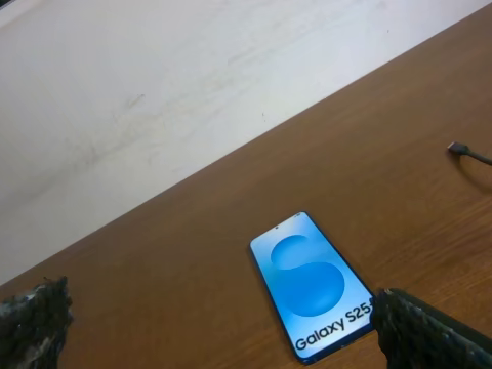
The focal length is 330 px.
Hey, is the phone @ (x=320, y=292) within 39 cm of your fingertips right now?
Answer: yep
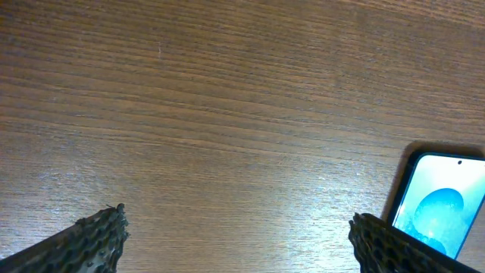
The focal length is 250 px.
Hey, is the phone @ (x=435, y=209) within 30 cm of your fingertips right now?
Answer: yep
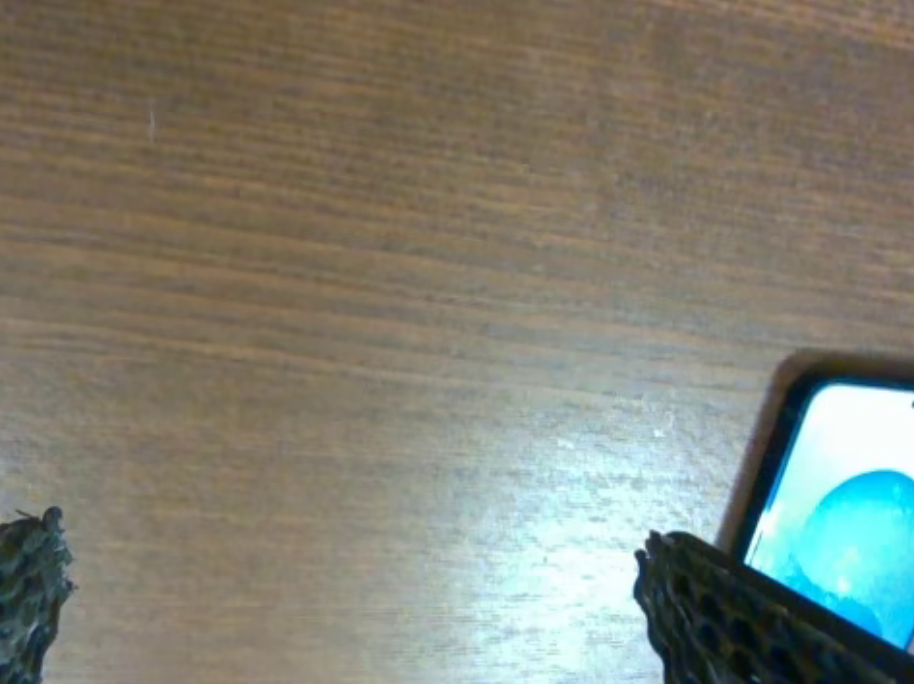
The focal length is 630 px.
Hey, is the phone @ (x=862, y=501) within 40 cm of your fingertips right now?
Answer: yep
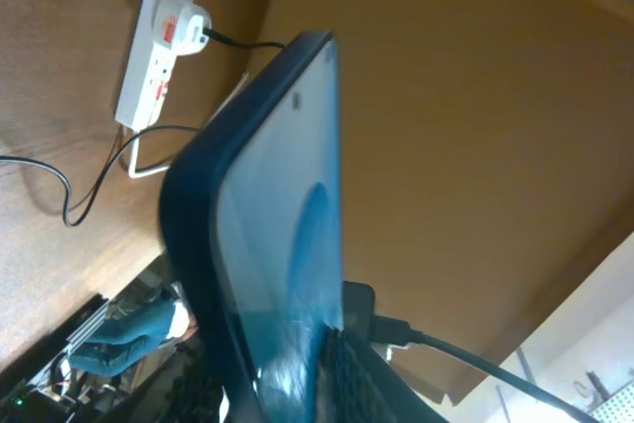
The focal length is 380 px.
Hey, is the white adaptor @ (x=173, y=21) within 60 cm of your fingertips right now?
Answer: yep
